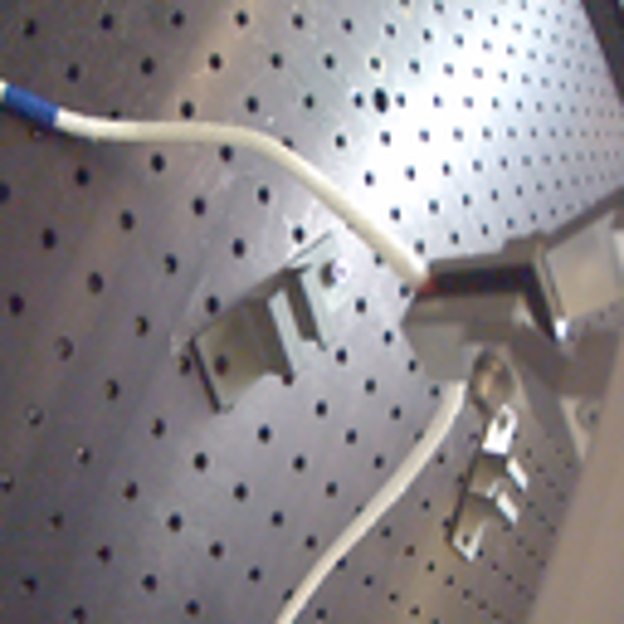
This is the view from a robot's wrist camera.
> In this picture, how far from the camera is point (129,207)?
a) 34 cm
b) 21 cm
b
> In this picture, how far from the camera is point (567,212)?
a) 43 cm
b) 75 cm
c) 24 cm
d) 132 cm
a
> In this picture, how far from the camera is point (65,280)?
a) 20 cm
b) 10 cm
a
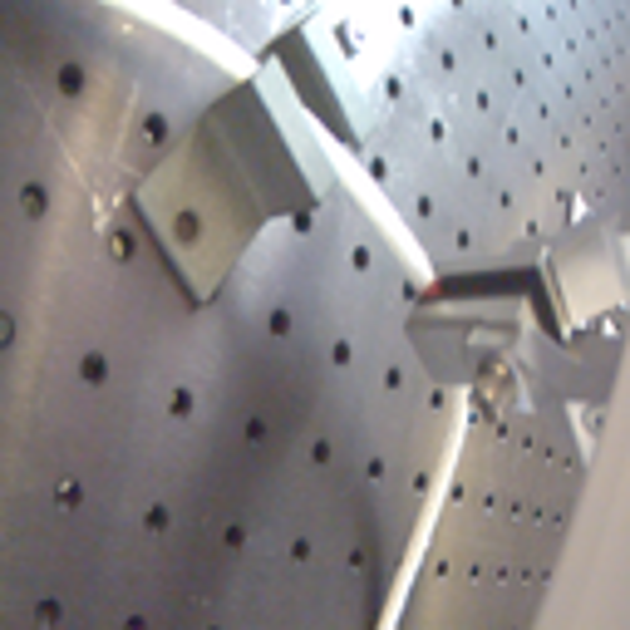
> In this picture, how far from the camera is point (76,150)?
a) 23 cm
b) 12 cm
b
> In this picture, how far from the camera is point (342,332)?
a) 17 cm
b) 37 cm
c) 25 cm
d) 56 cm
a
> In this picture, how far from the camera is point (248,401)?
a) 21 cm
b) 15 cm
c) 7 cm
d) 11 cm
b
